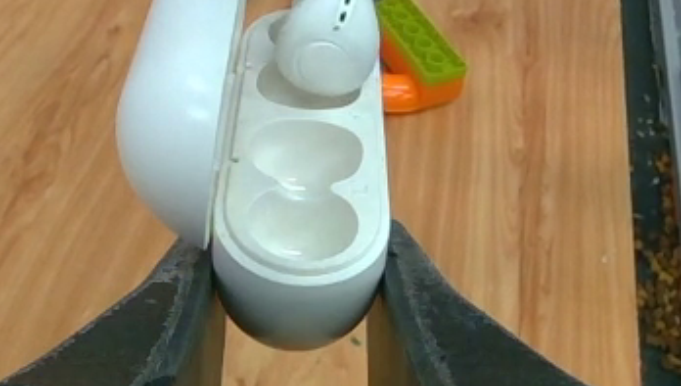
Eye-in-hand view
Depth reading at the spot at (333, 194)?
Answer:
11.7 centimetres
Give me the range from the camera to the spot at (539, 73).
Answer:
62.6 centimetres
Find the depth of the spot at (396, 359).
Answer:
10.7 centimetres
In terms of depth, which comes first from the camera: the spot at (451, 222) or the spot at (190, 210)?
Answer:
The spot at (190, 210)
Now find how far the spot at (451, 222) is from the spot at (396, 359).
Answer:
42.2 centimetres
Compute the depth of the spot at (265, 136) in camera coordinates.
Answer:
12.2 centimetres
